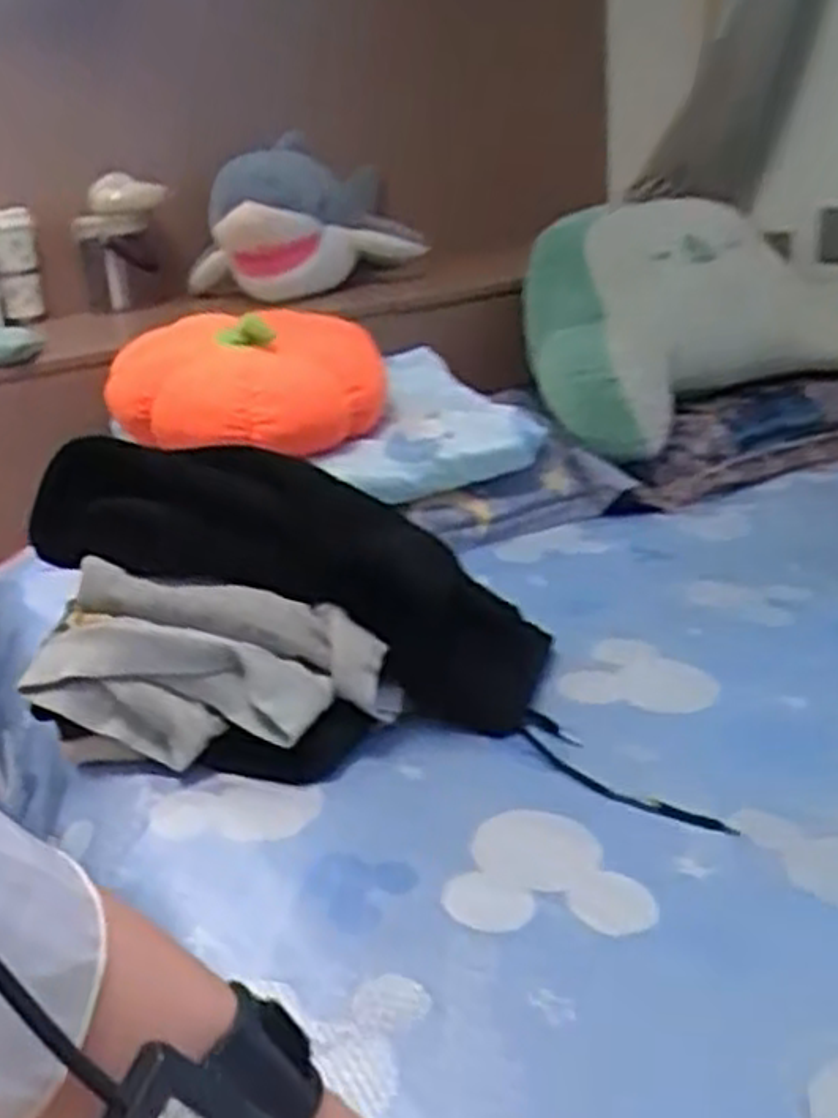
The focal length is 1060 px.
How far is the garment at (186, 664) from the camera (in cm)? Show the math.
Opposite edges: (41, 645), (401, 713)
True span ≈ 30.3 cm
Span in pixels = √((401 - 41)² + (713 - 645)²) = 366 px
Distance from the camera = focal length × true span / span in pixels = 1060 × 30.3 / 366 = 87.8 cm
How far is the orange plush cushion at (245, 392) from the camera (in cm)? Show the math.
Opposite edges: (107, 375), (388, 392)
True span ≈ 34.7 cm
Span in pixels = √((388 - 107)² + (392 - 375)²) = 282 px
Distance from the camera = focal length × true span / span in pixels = 1060 × 34.7 / 282 = 130.4 cm
